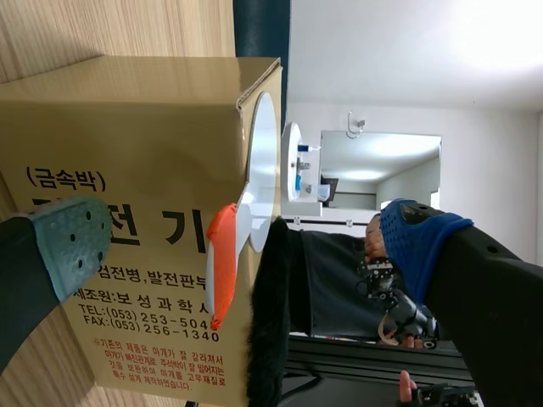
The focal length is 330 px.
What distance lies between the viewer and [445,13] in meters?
1.525

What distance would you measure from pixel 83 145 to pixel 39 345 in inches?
4.63

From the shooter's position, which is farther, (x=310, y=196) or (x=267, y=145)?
(x=310, y=196)

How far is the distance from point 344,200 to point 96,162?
9.670 feet

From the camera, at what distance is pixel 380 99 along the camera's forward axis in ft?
8.213

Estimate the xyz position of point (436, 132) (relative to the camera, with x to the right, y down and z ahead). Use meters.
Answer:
(1.234, -0.533, 2.551)

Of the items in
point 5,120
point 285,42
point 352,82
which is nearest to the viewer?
point 5,120

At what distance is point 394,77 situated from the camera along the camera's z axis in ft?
7.119

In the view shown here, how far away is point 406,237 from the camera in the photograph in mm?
95

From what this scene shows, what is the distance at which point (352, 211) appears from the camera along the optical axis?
2690 mm

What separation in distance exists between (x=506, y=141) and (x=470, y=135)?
0.877ft

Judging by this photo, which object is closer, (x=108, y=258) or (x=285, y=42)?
(x=108, y=258)

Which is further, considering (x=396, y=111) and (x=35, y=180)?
(x=396, y=111)

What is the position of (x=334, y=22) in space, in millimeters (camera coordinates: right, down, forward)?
(291, -904, 1660)

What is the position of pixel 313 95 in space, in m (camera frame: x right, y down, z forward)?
(0.280, -0.814, 2.542)

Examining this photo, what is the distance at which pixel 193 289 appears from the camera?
0.479 feet

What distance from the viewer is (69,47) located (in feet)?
0.559

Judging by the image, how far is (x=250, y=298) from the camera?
14.5 centimetres

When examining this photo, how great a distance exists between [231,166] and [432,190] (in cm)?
278.5

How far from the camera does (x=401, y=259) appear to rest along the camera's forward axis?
3.91 inches

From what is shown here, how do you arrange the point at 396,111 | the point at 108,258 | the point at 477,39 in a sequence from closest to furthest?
1. the point at 108,258
2. the point at 477,39
3. the point at 396,111

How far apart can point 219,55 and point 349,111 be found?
2.379 metres

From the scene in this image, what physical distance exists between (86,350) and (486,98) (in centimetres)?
281.3
